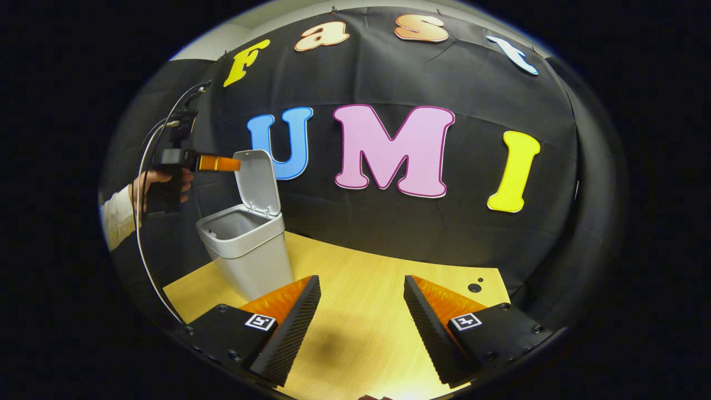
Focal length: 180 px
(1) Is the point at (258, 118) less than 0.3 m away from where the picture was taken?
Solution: No.
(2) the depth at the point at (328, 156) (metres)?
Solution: Close to 0.600 m.
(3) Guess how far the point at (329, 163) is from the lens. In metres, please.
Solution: 0.611 m from the camera.
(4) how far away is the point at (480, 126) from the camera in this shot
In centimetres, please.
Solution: That's 39.1 cm.
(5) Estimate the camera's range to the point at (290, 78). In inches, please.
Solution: Roughly 19.0 in.
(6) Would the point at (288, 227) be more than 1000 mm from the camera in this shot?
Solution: No.
